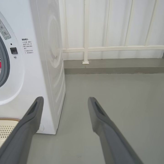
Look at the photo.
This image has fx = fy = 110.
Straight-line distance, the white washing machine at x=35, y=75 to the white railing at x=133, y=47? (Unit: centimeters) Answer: 100.8 cm
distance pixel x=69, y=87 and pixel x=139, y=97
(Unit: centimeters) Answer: 49.1 cm
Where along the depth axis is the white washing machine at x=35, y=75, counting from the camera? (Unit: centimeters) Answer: 35.6 cm
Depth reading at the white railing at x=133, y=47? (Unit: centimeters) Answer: 109.8 cm
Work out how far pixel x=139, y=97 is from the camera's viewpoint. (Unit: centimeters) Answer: 81.5 cm
